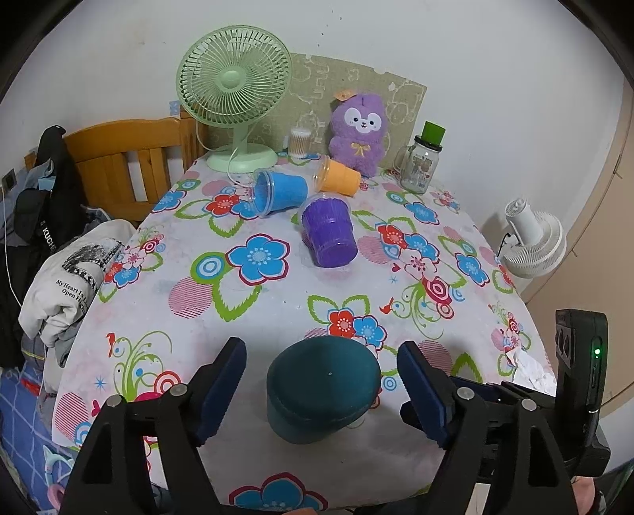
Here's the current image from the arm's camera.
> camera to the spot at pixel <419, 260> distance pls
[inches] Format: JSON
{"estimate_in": 14.9}
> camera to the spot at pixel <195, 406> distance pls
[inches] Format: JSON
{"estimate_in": 2.5}
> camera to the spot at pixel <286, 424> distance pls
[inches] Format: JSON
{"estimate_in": 4.5}
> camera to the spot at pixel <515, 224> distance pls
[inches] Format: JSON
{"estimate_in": 24.6}
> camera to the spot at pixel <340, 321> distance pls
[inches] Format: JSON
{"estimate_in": 10.6}
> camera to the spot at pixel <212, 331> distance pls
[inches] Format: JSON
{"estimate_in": 9.1}
